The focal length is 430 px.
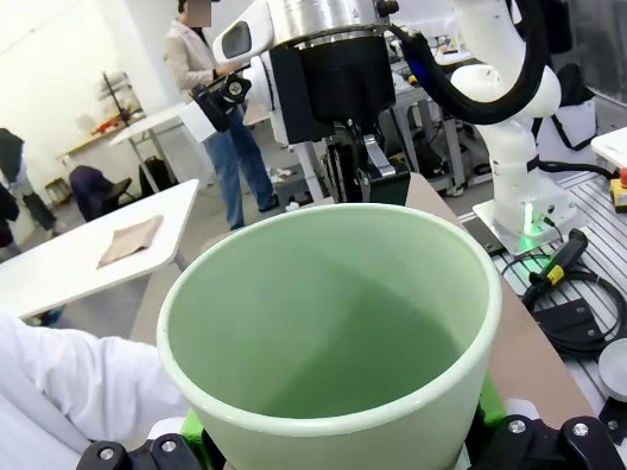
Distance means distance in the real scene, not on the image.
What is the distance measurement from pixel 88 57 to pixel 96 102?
612 mm

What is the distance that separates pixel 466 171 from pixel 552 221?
1.970 m

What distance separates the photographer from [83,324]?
105.08 inches

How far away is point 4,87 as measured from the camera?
177.03 inches

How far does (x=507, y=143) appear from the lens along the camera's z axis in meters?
0.847

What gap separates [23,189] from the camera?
14.547 ft

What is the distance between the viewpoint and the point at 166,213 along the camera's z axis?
1.438m

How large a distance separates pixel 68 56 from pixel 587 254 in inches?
226.52

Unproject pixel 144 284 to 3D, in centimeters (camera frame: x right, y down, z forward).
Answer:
(-120.1, 35.3, 291.1)

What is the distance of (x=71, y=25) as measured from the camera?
172.33 inches

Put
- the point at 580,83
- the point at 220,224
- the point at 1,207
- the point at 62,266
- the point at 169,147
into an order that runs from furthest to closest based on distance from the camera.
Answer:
the point at 169,147, the point at 220,224, the point at 1,207, the point at 580,83, the point at 62,266

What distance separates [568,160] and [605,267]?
171.8 centimetres

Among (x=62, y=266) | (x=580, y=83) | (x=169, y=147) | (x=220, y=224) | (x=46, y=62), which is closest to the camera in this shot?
(x=62, y=266)

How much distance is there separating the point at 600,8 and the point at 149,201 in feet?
11.906

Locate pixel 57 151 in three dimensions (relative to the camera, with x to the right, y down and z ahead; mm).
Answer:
(-3483, -1131, 5119)

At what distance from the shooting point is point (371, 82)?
266 mm

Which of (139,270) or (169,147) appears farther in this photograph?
(169,147)

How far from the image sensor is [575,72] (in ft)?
6.484

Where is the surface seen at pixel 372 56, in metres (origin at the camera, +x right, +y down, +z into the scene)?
(0.039, -0.117, 0.266)

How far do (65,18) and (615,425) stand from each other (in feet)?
19.734

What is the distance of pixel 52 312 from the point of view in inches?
116.40

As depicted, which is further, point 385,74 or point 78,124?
point 78,124

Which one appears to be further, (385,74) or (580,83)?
(580,83)
